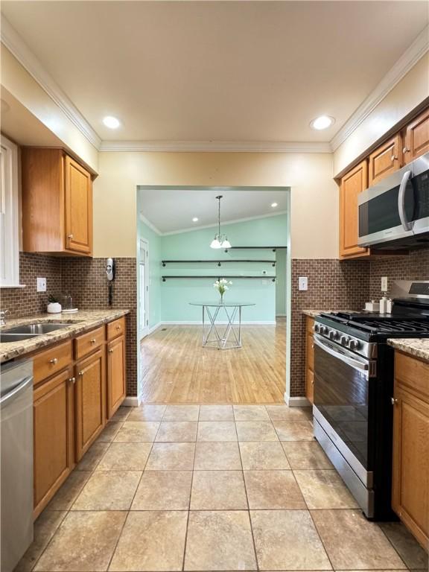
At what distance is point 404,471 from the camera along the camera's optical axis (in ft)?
4.02

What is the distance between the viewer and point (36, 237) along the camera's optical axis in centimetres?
209

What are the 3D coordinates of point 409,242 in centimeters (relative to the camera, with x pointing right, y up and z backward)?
(126, 28, -178)

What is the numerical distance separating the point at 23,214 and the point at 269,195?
4.53m

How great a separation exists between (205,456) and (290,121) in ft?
8.41

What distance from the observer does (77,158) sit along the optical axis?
225cm

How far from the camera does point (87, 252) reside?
2.49 meters

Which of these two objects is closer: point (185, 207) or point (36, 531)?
point (36, 531)

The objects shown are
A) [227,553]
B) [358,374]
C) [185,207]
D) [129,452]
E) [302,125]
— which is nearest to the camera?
[227,553]

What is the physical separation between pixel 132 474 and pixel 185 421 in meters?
0.69

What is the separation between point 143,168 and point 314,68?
5.23 feet

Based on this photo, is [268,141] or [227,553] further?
[268,141]

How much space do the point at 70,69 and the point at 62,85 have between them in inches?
6.8

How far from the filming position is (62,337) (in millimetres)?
1436

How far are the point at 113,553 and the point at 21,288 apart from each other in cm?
176

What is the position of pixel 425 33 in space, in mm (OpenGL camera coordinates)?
(1081, 1295, -1406)

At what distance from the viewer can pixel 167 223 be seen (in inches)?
258

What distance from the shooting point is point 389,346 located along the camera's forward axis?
1333 mm

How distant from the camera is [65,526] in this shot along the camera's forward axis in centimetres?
129

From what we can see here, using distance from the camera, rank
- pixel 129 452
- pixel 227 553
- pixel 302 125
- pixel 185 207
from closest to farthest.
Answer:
pixel 227 553 < pixel 129 452 < pixel 302 125 < pixel 185 207

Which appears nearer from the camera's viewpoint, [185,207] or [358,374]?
[358,374]

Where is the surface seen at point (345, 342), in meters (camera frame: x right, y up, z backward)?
(0.75, -0.32, -1.56)

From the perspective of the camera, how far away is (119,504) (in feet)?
4.69
